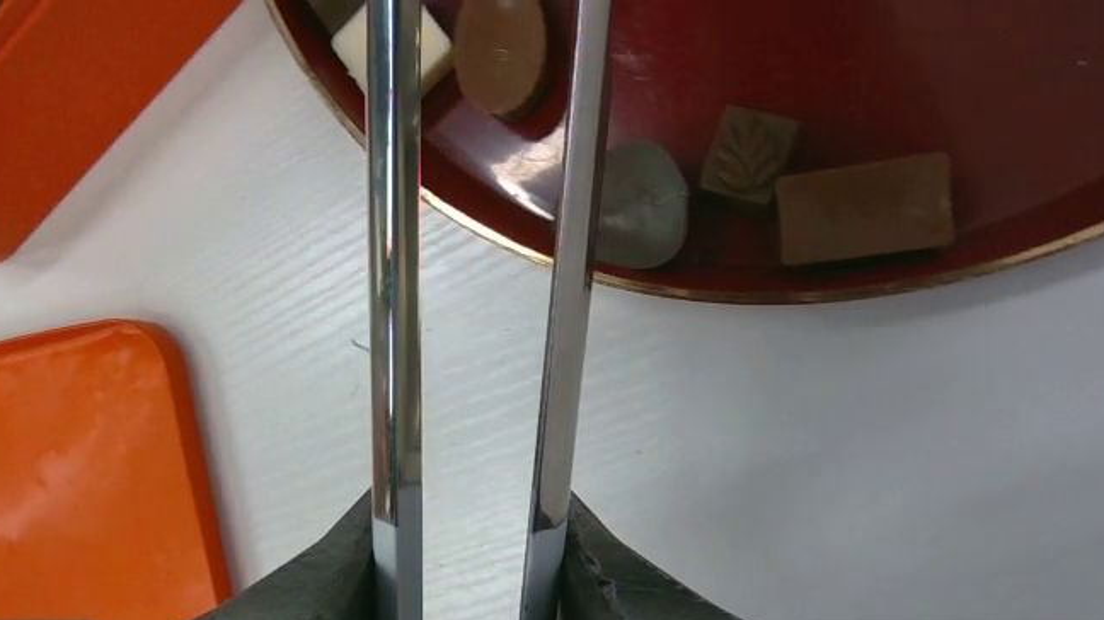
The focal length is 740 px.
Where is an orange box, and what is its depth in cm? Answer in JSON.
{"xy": [67, 63], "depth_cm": 22.1}
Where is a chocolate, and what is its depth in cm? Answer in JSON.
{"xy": [859, 212], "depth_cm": 17.0}
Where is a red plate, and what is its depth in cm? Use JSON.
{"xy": [1040, 86], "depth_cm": 16.8}
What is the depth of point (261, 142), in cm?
24.2
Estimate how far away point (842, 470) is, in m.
0.194
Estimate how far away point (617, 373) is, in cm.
21.1
